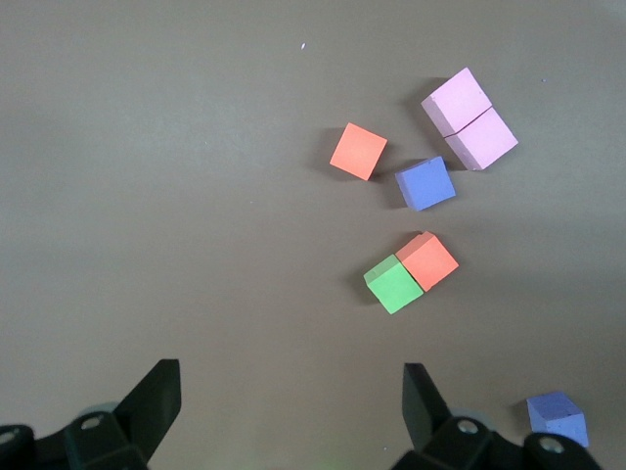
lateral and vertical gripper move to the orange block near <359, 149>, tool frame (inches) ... 2.8 to the right, then 6.1 up
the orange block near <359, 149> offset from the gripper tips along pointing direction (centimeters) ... 38.1
